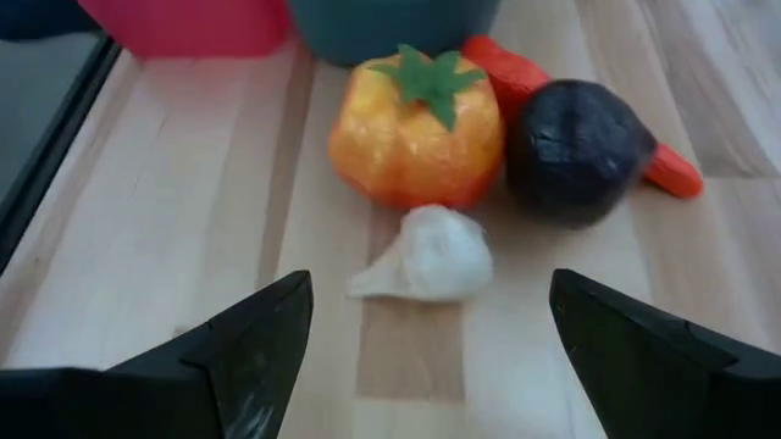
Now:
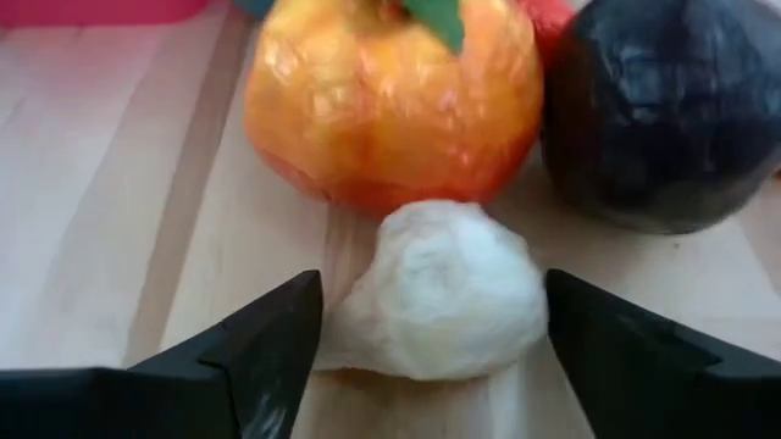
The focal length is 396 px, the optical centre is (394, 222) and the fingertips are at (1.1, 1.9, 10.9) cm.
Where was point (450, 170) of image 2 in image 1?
[445, 190]
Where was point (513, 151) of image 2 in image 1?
[481, 181]
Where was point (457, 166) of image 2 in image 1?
[449, 189]
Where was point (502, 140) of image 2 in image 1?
[474, 176]
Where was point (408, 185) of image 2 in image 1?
[421, 197]
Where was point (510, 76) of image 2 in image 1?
[481, 140]
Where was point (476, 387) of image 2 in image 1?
[454, 308]
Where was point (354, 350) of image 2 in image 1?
[386, 284]
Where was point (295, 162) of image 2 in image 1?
[360, 182]
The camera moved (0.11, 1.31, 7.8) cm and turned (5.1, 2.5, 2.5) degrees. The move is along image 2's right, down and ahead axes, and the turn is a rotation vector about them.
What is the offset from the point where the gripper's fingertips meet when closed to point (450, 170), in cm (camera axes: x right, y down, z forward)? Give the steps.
Match in image 1: (445, 190)
Lens distortion: small
Without the rotation = (445, 190) rotated by (-5.1, -2.5, -2.5) degrees = (427, 224)
Disparity in y = 224 - 170 = 54 px
Pixels from centre = 224 - 222 = 2 px
Depth = (focal length × move down - pixels from centre × move ahead) / disparity = (396 × 1.31 - 2 × 7.8) / 54 = (518.76 - 15.6) / 54 = 503.16 / 54 = 9.3 cm
Right of the camera = (x - centre x) × depth / focal length = (450 - 394) × 9.3 / 396 = 1.3 cm
Down from the camera = (y - centre y) × depth / focal length = (170 - 222) × 9.3 / 396 = -1.2 cm
Offset = (right, down, depth) - fingertips = (1.3, -1.2, 9.3) - (1.1, 1.9, 10.9) = (0.2, -3.1, -1.6) cm
Between the fingers? no
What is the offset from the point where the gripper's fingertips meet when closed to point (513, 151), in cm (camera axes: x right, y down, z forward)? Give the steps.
Match in image 1: (481, 181)
Lens distortion: small
Without the rotation = (481, 181) rotated by (-5.1, -2.5, -2.5) degrees = (462, 213)
Disparity in y = 213 - 151 = 62 px
Pixels from centre = 213 - 222 = -9 px
Depth = (focal length × move down - pixels from centre × move ahead) / disparity = (396 × 1.31 - (-9) × 7.8) / 62 = (518.76 - (-70.2)) / 62 = 588.96 / 62 = 9.5 cm
Right of the camera = (x - centre x) × depth / focal length = (513 - 394) × 9.5 / 396 = 2.9 cm
Down from the camera = (y - centre y) × depth / focal length = (151 - 222) × 9.5 / 396 = -1.7 cm
Offset = (right, down, depth) - fingertips = (2.9, -1.7, 9.5) - (1.1, 1.9, 10.9) = (1.8, -3.6, -1.4) cm
Between the fingers? no
